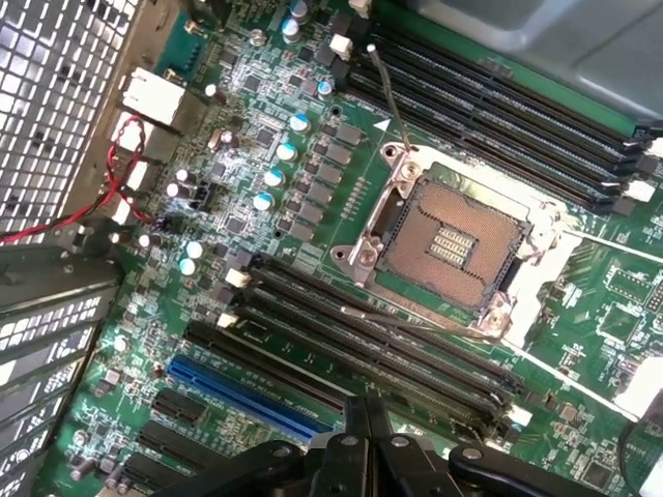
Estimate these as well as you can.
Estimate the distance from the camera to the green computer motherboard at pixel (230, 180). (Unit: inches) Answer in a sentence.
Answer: The depth of the green computer motherboard at pixel (230, 180) is 8.1 inches.
